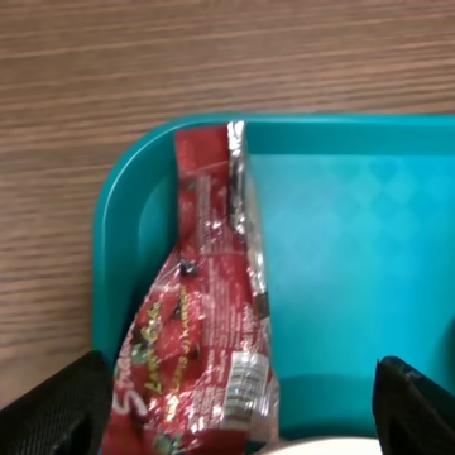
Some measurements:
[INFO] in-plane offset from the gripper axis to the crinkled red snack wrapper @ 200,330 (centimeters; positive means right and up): -1.7, -3.7
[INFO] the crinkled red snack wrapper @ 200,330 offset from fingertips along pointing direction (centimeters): 6.0
